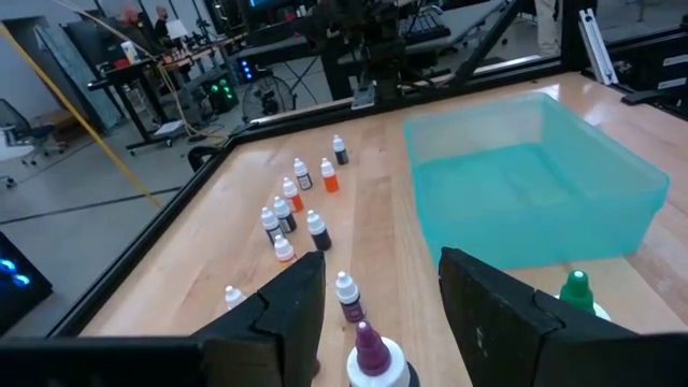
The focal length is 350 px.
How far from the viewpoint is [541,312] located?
6.4cm

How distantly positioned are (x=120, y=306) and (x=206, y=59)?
483.6 centimetres

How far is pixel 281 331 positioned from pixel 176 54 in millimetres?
4699

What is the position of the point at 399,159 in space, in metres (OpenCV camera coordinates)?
(0.080, -0.057, 0.534)

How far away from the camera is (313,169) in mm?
587

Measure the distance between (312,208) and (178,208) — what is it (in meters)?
0.254

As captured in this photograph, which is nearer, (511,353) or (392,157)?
(511,353)

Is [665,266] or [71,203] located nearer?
[665,266]

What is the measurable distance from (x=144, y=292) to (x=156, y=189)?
2.917m

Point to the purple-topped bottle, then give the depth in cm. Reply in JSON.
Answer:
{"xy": [371, 355], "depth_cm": 14.5}

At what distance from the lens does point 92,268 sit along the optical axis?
2.255m

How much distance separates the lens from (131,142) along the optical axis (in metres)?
4.287

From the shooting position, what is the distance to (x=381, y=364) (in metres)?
0.148

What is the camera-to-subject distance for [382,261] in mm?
354

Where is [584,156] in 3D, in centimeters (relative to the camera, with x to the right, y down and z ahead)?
(24.2, -4.1, 35.1)

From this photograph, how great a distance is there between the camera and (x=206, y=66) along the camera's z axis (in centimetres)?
455.4

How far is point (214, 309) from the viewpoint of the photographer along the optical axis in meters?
0.356

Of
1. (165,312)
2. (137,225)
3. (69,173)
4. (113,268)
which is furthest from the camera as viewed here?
(69,173)
